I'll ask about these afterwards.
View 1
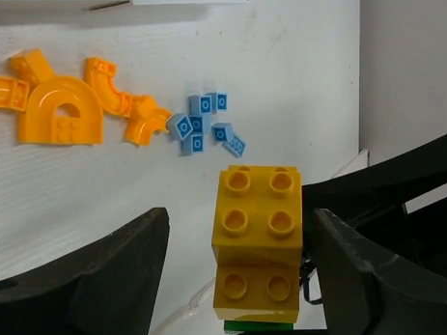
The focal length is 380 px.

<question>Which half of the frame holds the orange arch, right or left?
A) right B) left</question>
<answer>B</answer>
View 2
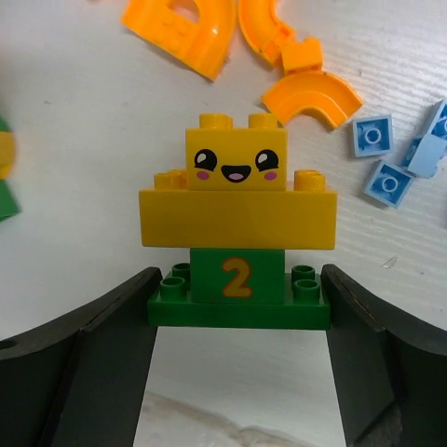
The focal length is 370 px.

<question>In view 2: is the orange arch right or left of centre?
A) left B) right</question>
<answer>B</answer>
